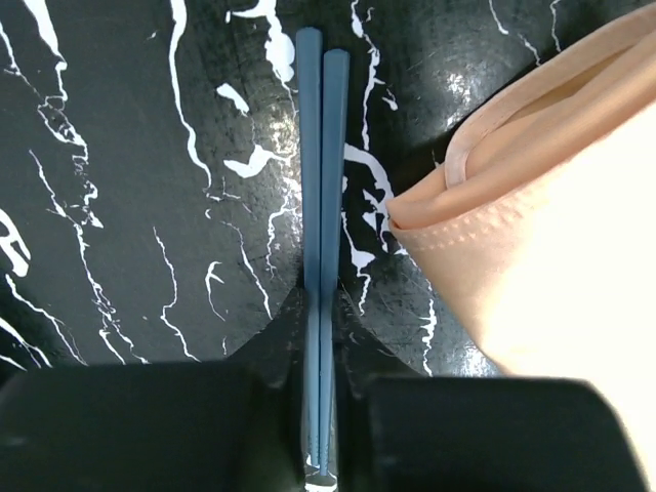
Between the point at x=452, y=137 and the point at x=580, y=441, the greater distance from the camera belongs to the point at x=452, y=137.
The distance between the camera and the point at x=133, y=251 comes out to 153 mm.
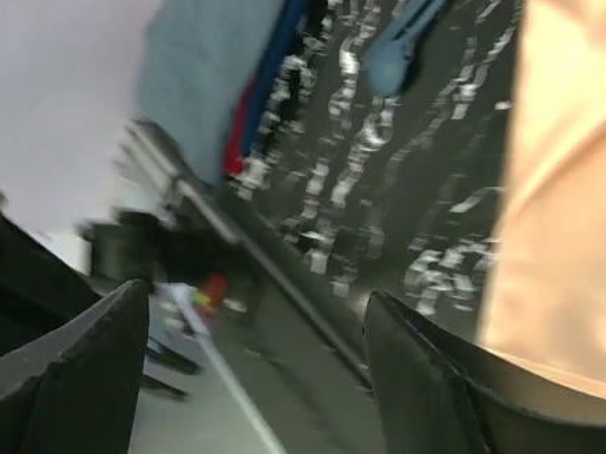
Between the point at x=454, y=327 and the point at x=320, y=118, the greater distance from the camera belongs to the point at x=320, y=118.
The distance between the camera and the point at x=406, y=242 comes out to 431 mm.
